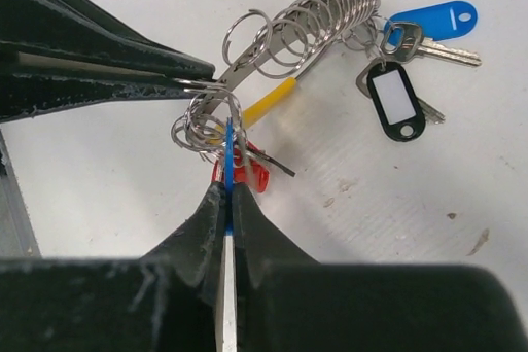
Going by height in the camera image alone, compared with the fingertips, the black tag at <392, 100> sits higher.
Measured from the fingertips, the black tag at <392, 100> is 123 mm away.
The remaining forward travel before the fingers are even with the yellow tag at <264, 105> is 86 mm.
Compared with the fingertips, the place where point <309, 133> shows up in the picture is higher.
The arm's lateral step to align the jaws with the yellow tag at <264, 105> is 19 mm right.
